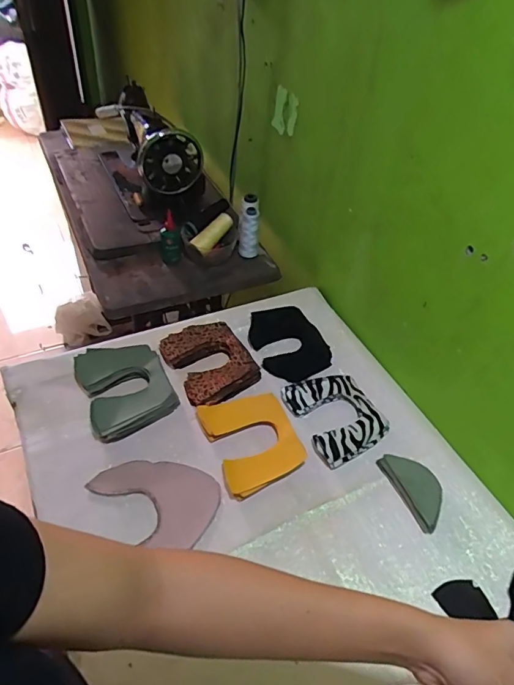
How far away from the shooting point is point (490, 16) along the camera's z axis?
0.518 meters

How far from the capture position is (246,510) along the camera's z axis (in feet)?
2.122

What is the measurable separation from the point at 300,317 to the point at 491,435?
385 mm

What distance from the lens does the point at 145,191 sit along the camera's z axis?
1130mm

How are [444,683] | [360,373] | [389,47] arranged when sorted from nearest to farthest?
[444,683]
[389,47]
[360,373]

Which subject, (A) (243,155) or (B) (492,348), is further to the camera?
(A) (243,155)

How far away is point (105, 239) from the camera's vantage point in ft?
3.494

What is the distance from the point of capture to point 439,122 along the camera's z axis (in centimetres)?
61.2

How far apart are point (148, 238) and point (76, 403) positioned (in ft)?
1.525

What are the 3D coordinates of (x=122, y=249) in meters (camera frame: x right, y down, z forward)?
(-0.302, -0.210, 1.048)

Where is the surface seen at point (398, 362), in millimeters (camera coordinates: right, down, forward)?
(249, 36, 824)

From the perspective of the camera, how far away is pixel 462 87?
562 millimetres

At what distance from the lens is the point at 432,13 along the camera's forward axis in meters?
0.598

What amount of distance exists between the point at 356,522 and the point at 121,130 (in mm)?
1283

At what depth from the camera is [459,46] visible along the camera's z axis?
1.837ft

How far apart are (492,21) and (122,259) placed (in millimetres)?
795

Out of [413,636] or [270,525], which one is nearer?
[413,636]

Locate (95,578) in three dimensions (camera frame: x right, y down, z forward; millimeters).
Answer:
(-99, 145, 286)

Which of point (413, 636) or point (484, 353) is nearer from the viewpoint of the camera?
point (413, 636)

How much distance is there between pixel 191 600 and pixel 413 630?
0.536 ft

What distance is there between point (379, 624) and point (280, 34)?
40.81 inches

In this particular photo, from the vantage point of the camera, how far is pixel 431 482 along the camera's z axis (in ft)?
2.212

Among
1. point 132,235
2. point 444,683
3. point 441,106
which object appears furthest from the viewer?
point 132,235
